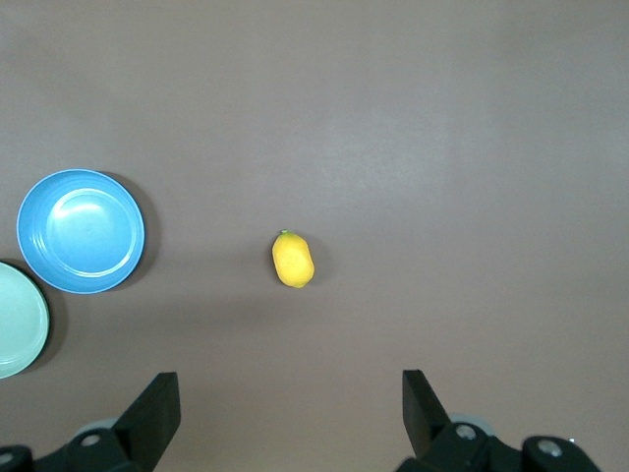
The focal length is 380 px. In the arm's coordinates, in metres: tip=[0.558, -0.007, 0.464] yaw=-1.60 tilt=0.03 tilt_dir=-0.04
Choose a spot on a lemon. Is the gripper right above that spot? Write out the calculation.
Lemon: pixel (293, 260)
Spot straight below the gripper: (307, 253)
Error right in the image ≈ -0.021 m
Error up in the image ≈ -0.009 m
Image right, in the arm's axes = (cos(yaw), sin(yaw)) = (cos(-1.60), sin(-1.60)) = (-0.029, -1.000)
Image up, in the arm's axes = (-sin(yaw), cos(yaw)) = (1.000, -0.029)
Move = error right · image right + error up · image up = -0.021 · (-0.029, -1.000) + (-0.009) · (1.000, -0.029) = (-0.008, 0.021) m
Goal = tip + move = (0.558, -0.007) + (-0.008, 0.021) = (0.550, 0.014) m
Length of the move = √((-0.008)² + 0.021²) = 0.022 m
Lined up (within 0.02 m)? 0.022 ≥ 0.02, so no
